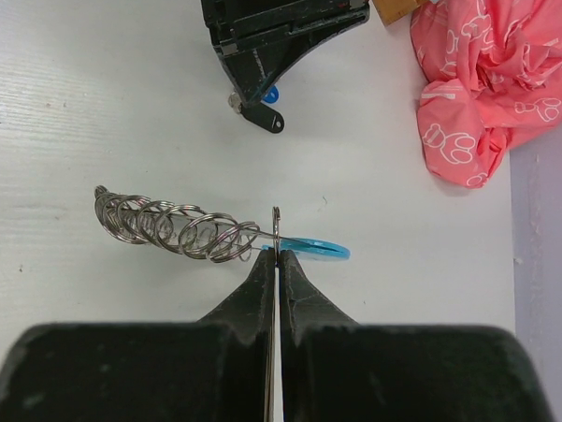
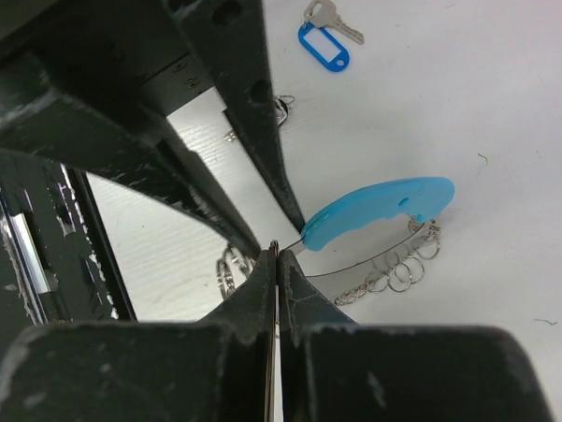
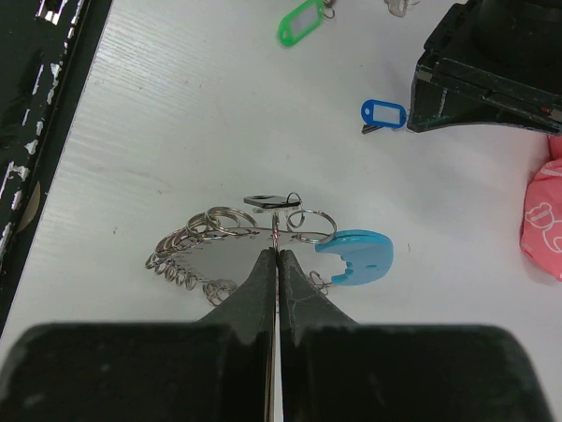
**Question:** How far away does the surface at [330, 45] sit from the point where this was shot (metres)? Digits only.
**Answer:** 0.30

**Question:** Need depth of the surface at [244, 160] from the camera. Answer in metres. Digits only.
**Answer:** 0.28

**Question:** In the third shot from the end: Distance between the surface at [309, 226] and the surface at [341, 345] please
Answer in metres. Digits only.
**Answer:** 0.34

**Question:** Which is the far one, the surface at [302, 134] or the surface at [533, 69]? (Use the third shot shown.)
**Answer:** surface at [302, 134]

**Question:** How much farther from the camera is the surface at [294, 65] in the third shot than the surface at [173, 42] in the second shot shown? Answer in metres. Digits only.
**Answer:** 0.18

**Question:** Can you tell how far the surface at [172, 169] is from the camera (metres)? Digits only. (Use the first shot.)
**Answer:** 0.30

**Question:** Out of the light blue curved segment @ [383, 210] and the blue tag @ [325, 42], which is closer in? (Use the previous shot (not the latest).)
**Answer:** light blue curved segment

